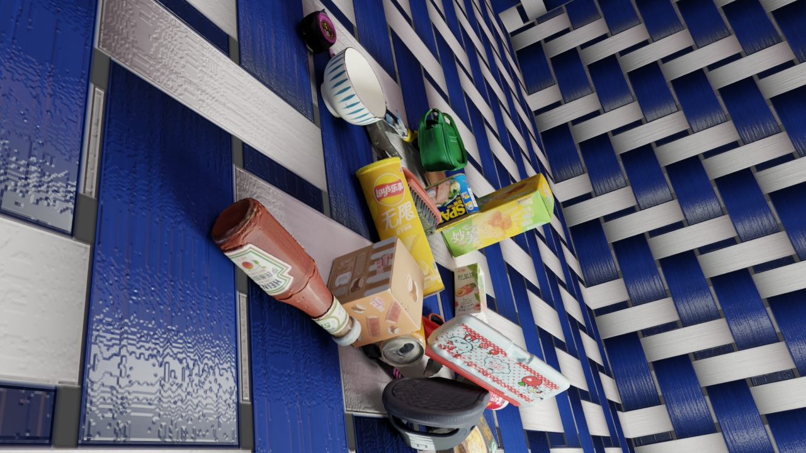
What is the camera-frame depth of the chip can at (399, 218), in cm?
87.2
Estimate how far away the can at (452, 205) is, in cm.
107.9
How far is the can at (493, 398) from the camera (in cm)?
98.8
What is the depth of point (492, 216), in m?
1.139
